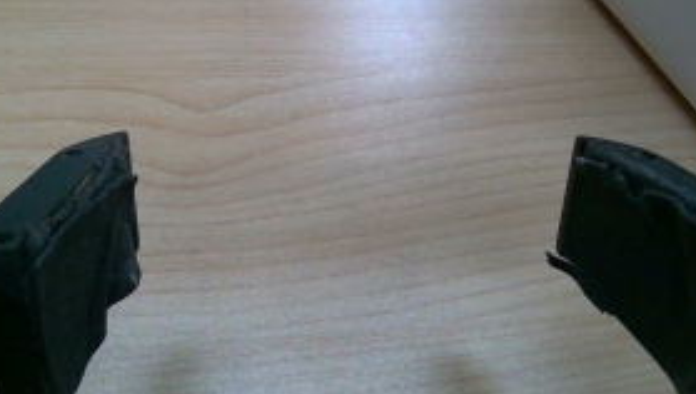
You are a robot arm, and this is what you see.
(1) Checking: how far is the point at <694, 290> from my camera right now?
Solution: approx. 7.6cm
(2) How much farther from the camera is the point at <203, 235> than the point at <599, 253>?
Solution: approx. 4.2cm
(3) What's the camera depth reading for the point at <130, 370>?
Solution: approx. 11.4cm
